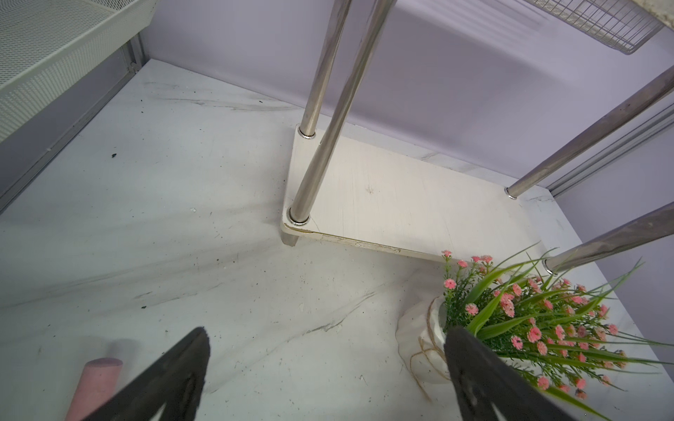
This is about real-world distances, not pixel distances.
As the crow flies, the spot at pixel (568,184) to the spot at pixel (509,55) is 50.5 cm.
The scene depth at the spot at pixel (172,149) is 37.7 cm.
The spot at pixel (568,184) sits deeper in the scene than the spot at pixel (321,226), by 43.0 cm.
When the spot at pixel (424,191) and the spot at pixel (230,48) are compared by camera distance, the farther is the spot at pixel (230,48).
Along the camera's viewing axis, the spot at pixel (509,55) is 48.8 cm out.
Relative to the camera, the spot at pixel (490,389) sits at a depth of 7.4 cm.
